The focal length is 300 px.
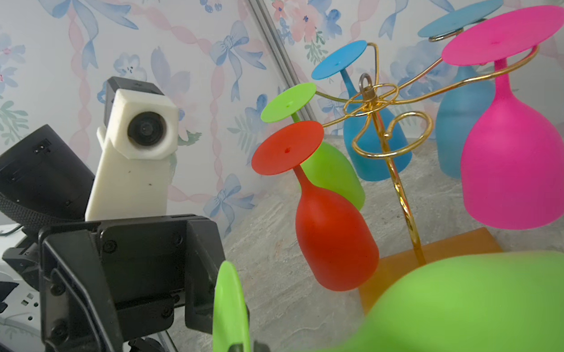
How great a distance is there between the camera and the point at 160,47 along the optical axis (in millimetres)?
728

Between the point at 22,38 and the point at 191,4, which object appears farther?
the point at 191,4

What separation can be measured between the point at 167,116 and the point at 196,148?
68.0 centimetres

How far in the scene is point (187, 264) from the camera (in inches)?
7.45

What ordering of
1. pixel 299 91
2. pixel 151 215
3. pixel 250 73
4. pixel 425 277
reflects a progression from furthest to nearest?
pixel 250 73, pixel 299 91, pixel 151 215, pixel 425 277

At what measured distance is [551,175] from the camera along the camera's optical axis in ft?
0.957

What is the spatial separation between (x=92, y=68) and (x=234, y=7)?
418 mm

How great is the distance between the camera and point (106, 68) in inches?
25.74

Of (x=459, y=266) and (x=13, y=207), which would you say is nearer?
(x=459, y=266)

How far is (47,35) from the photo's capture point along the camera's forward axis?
576mm

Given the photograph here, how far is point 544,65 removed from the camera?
567mm

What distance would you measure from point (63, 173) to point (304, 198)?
217 millimetres

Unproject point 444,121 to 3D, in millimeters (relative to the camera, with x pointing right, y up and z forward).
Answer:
(189, 60, 386)

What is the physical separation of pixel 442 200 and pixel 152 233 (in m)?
0.579

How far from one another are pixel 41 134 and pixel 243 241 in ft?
2.067

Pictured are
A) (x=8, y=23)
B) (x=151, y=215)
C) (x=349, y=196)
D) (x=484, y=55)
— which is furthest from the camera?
(x=8, y=23)

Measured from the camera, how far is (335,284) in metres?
0.340

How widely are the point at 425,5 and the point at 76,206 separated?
675 mm

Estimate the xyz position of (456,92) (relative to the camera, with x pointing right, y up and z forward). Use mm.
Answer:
(195, 88, 374)

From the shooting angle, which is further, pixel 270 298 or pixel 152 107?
pixel 270 298

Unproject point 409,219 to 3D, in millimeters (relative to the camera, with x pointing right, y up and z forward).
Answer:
(157, -52, 399)

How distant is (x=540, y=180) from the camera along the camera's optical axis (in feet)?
0.952

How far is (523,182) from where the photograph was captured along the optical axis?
0.961ft
